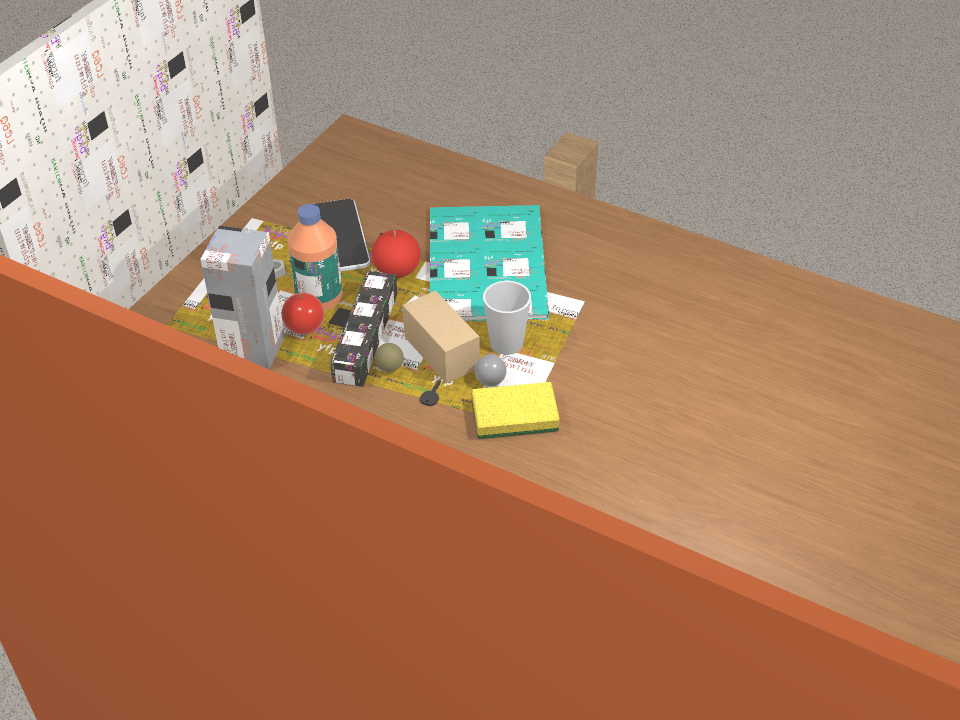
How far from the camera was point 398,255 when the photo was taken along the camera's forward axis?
1.939 metres

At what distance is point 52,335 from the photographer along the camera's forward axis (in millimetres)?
1300

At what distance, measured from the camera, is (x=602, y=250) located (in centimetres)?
202.6

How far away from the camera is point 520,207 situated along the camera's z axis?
2.083m

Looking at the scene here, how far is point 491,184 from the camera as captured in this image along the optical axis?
2.142 m

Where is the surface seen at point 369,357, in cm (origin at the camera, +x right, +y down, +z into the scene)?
(-15.0, -0.3, 184.0)

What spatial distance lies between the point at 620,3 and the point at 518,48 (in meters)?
0.422

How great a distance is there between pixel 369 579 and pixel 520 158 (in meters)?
2.594

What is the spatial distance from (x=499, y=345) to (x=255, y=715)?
582 millimetres

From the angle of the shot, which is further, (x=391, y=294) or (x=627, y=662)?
(x=391, y=294)

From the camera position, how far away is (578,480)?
5.613ft

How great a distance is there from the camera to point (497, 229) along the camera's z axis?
6.714 ft

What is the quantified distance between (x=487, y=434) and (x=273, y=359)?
1.078 feet

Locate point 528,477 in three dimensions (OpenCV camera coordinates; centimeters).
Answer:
(6.1, 14.9, 171.5)

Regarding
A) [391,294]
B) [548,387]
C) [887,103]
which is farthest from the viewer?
[887,103]

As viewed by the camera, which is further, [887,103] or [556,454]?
[887,103]

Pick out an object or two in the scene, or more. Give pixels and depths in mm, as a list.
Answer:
- box (364, 329): 1851 mm

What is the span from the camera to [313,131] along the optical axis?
3.853m
